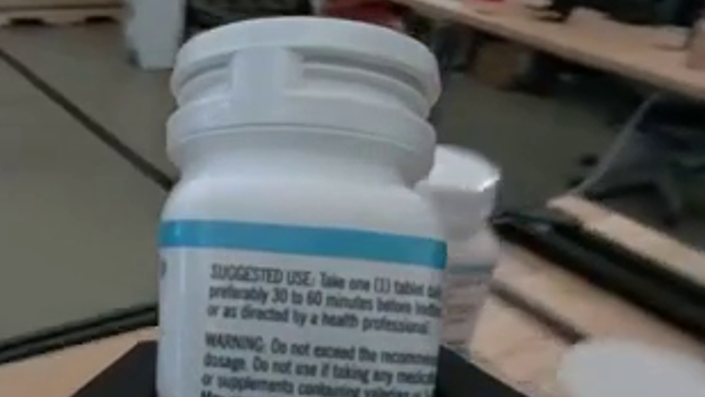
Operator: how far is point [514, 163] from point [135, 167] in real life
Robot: approx. 1.64 m
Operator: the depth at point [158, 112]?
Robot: approx. 3.38 m
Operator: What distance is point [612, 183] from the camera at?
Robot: approx. 3.29 m
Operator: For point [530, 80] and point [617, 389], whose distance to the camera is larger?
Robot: point [530, 80]
